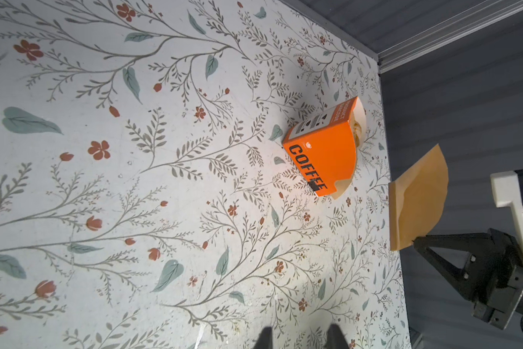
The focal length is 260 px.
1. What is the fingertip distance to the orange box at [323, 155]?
29.5 cm.
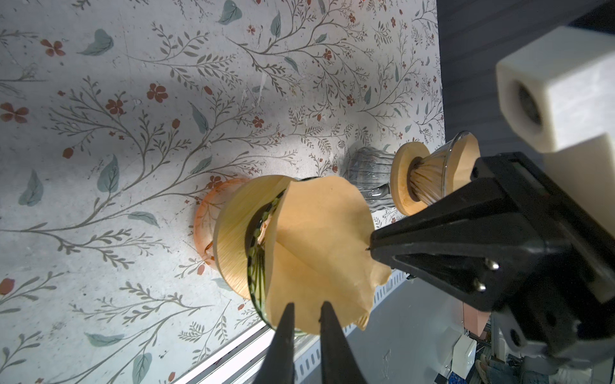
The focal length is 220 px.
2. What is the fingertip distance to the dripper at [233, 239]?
8.8 cm.
